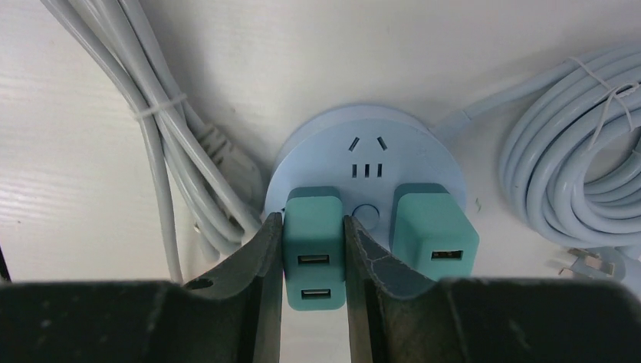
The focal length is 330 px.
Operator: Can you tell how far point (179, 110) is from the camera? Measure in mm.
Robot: About 156 mm.
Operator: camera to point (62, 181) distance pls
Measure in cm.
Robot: Point (62, 181) sits about 20.1 cm away.
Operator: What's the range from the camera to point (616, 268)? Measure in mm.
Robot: About 207 mm from the camera.
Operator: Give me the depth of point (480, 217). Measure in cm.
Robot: Point (480, 217) sits about 21.3 cm away.
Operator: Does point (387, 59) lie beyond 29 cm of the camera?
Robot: No.
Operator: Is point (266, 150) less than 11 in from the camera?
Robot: Yes.
